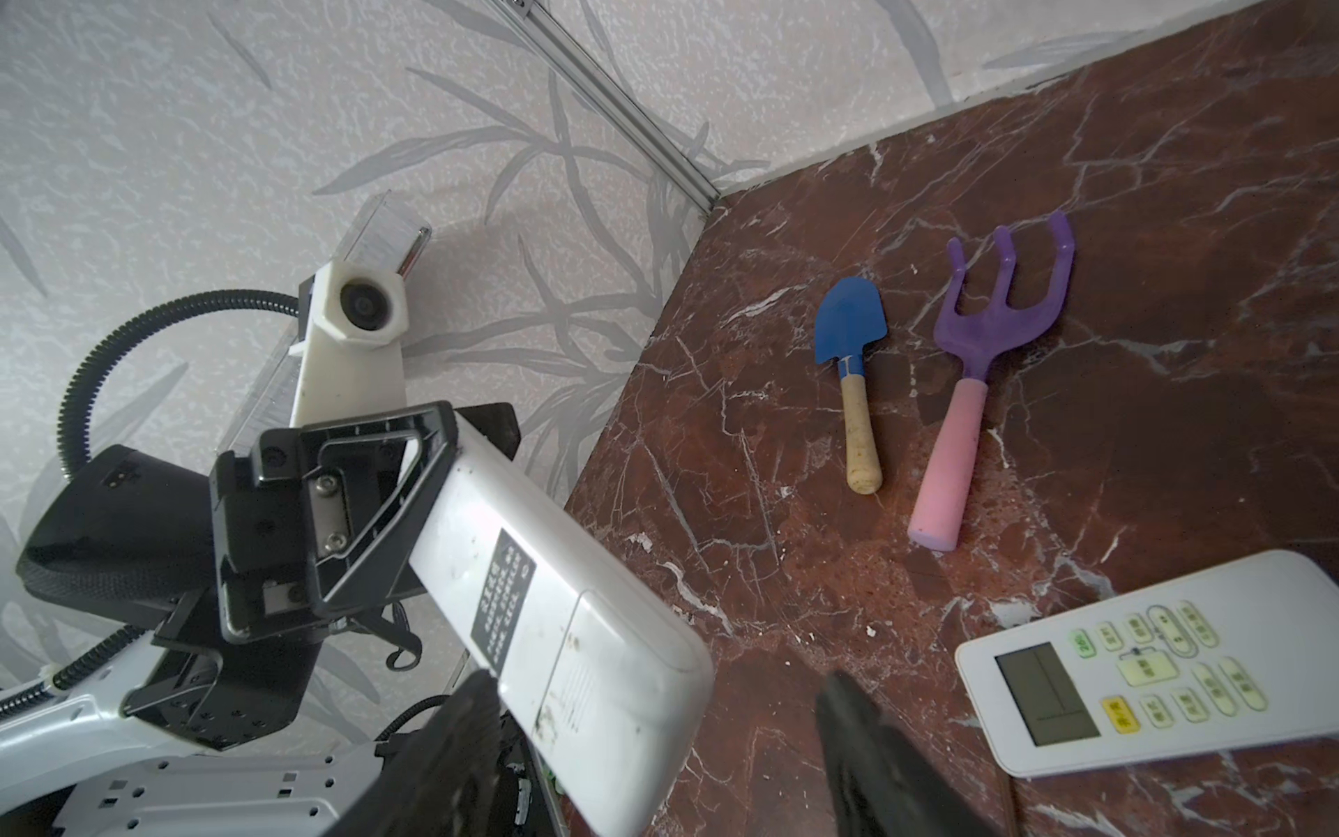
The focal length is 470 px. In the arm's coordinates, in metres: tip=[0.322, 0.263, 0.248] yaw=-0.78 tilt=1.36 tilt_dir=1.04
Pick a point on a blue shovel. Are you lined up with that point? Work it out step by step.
Blue shovel: at (848, 323)
Spot straight below the gripper: (677, 701)
Offset right in the picture: about 0.017 m
Offset up in the picture: about 0.313 m
Picture right, in the arm's axes = (cos(yaw), sin(yaw)) = (cos(-0.78), sin(-0.78)) = (0.711, -0.703)
Picture up, in the arm's axes = (-sin(yaw), cos(yaw)) = (0.703, 0.711)
Move = offset right * picture right + offset up * picture up = 0.017 * (0.711, -0.703) + 0.313 * (0.703, 0.711) = (0.232, 0.211) m
Goal = tip + move = (0.322, 0.263) + (0.232, 0.211) = (0.554, 0.474) m
Distance to move = sqrt(0.232^2 + 0.211^2) = 0.314 m
Lined up (within 0.02 m)? 0.314 >= 0.02, so no
